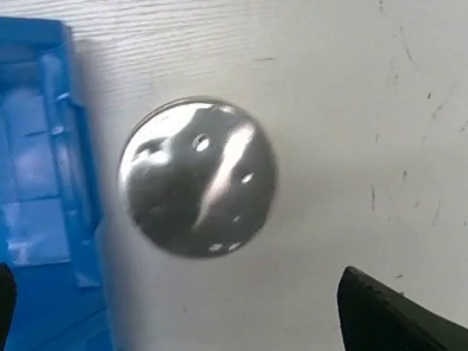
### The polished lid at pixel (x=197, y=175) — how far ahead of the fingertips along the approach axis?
15.3 centimeters

